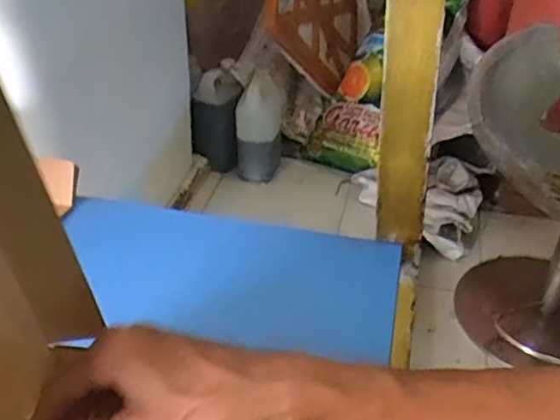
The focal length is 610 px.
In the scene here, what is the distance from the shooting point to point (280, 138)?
6.429 ft

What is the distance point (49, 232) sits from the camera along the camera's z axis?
39.0 cm

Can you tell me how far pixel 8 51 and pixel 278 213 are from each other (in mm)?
1068

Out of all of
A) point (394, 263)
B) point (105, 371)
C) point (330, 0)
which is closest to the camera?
point (105, 371)

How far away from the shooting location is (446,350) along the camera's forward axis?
1.604 meters

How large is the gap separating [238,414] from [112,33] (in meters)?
1.326

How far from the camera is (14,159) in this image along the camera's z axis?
358 mm

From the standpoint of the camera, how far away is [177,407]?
0.956ft

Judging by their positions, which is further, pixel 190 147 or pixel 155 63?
pixel 190 147

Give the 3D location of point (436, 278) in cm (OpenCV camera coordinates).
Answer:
(42.8, 18.8, 170.9)

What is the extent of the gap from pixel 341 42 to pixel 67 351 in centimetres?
170.2

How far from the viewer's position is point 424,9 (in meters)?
0.505

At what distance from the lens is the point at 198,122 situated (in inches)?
70.03

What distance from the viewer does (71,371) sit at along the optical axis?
0.342 metres

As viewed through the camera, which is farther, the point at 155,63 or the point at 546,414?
the point at 155,63

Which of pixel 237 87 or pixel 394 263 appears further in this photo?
pixel 237 87

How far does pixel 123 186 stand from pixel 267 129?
49.6 cm

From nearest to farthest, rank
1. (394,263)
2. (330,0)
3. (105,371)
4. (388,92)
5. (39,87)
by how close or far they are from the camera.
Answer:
(105,371) → (388,92) → (394,263) → (39,87) → (330,0)

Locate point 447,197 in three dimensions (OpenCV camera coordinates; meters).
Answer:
(0.459, -0.034, 1.712)

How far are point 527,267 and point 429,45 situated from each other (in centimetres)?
147.9

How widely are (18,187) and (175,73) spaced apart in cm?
131.0

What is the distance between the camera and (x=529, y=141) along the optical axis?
1.312 m

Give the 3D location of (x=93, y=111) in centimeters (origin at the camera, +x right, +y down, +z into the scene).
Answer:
(-50.0, -26.5, 161.6)
